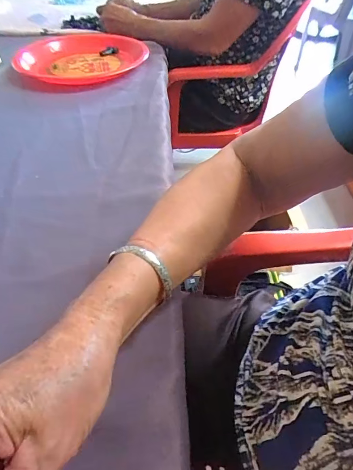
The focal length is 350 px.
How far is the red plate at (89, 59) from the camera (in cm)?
68.7
